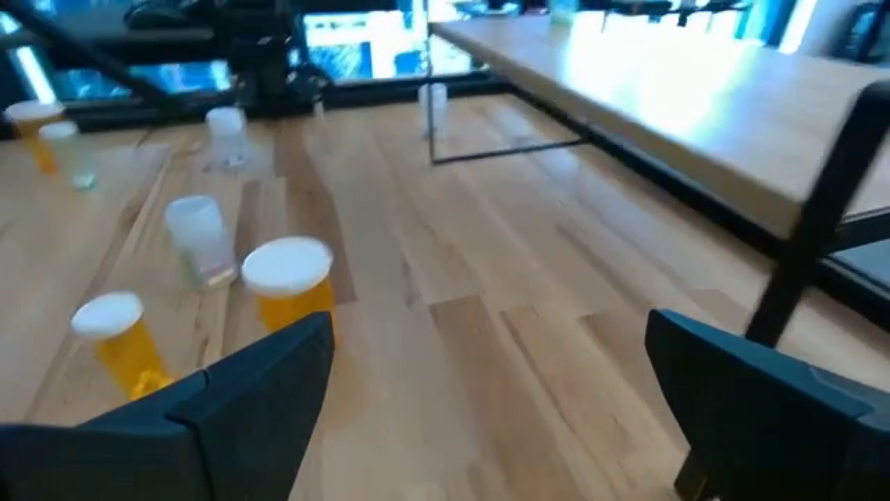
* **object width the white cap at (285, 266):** 4.6 centimeters
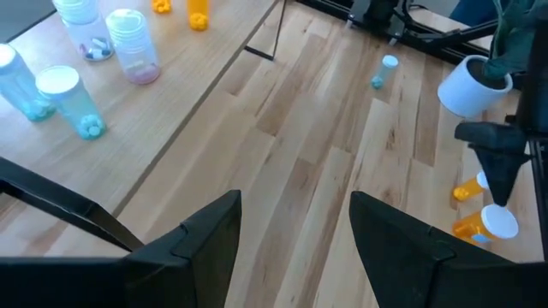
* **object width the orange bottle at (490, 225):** 4.4 centimeters
